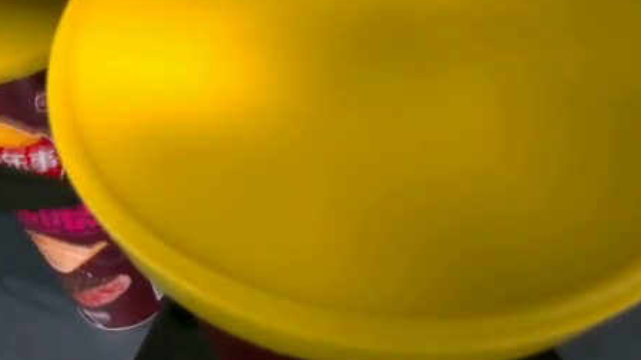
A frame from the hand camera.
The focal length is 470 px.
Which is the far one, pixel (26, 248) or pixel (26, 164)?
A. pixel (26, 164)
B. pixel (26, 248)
B.
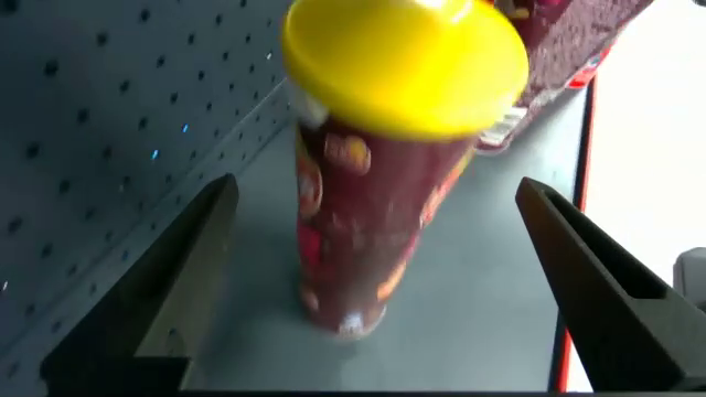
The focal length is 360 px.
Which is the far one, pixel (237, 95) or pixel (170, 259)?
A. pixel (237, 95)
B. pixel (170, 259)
A.
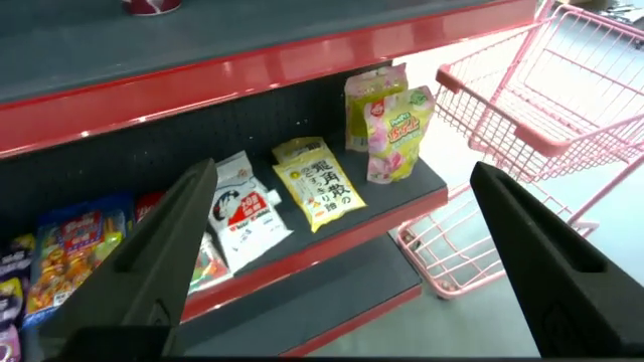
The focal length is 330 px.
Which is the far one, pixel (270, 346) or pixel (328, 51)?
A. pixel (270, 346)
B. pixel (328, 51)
A.
